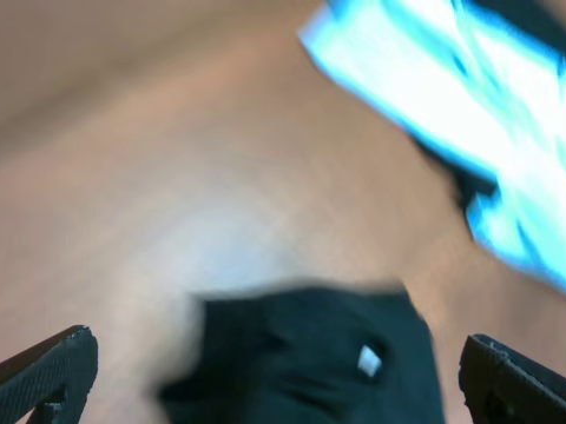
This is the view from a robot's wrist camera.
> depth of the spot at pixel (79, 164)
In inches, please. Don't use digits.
Sixteen inches
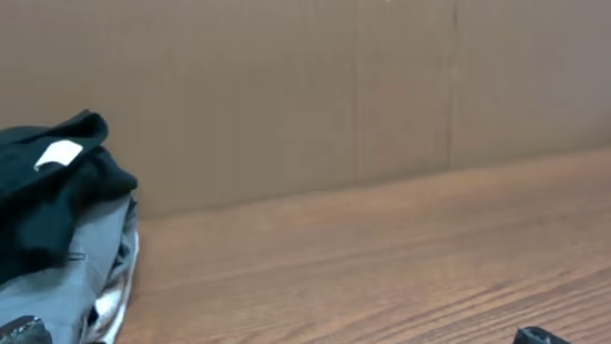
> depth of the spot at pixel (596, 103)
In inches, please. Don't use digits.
Twenty-nine inches
